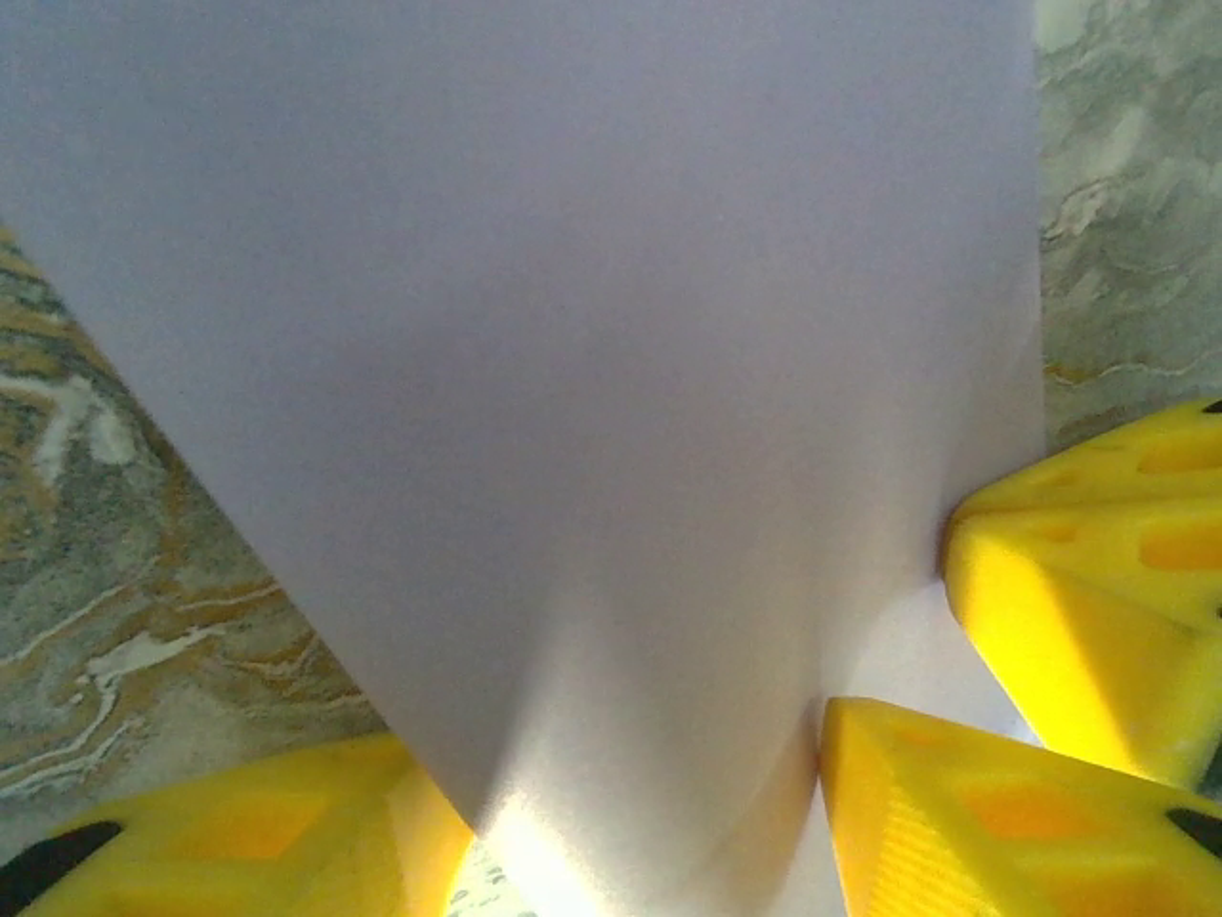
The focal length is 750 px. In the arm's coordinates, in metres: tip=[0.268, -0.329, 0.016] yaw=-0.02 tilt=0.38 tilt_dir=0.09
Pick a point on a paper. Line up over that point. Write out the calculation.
Paper: at (592, 339)
Spot straight below the gripper: (631, 741)
Offset right in the image ≈ -0.006 m
Offset up in the image ≈ 0.053 m
Image right, in the arm's axes = (cos(yaw), sin(yaw)) = (cos(-0.02), sin(-0.02)) = (1.000, -0.020)
Image up, in the arm's axes = (-sin(yaw), cos(yaw)) = (0.020, 1.000)
Move = offset right × image right + offset up × image up = -0.006 × (1.000, -0.020) + 0.053 × (0.020, 1.000) = (-0.005, 0.053) m
Target = tip + move = (0.268, -0.329) + (-0.005, 0.053) = (0.263, -0.276) m
Distance to move = √((-0.005)² + 0.053²) = 0.053 m
Already lined up (within 0.02 m)? 0.053 ≥ 0.02, so no
